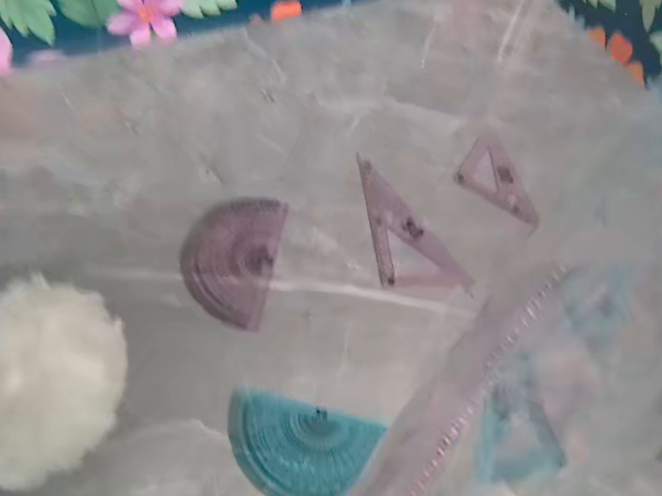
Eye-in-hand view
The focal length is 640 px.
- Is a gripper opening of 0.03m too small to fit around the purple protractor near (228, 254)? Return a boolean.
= true
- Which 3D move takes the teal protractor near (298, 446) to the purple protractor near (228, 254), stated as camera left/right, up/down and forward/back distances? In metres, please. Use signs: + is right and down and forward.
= [-0.056, -0.099, 0.061]
